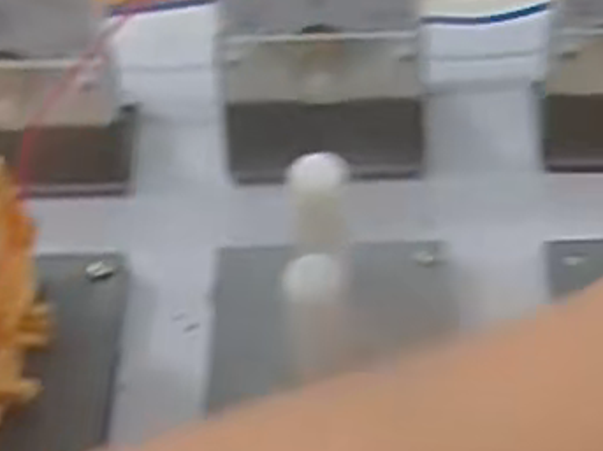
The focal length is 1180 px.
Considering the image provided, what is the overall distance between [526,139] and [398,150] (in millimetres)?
43

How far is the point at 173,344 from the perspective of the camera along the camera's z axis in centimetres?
35.3

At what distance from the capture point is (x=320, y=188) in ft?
1.035

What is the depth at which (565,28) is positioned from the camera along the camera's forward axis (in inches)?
13.88

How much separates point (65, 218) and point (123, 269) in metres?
0.030

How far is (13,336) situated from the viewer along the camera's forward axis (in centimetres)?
32.6

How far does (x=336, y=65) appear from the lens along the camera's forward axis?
1.173ft

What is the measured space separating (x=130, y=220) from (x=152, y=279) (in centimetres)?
2.6

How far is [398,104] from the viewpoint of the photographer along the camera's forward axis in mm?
377

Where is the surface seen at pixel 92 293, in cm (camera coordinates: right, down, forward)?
(-6.3, 2.0, 35.8)

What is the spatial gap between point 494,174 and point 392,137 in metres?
0.035

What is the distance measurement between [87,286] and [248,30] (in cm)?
9.2

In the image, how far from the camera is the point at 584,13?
13.78 inches

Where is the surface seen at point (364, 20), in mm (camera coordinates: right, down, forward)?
(19, -63, 359)

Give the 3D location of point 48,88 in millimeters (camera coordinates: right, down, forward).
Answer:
(-78, -42, 364)

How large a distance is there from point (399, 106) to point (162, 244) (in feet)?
0.289

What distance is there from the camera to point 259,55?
358 millimetres

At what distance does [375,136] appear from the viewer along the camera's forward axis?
0.379 metres
